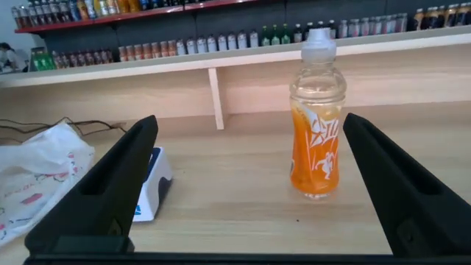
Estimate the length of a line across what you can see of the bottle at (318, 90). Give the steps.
Actual size ≈ 22.1 cm
Edges: (318, 29), (318, 198)
Size in pixels = 198 − 29 = 169 px
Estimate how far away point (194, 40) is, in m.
2.08
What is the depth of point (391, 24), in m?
1.64
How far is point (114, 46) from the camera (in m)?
2.18
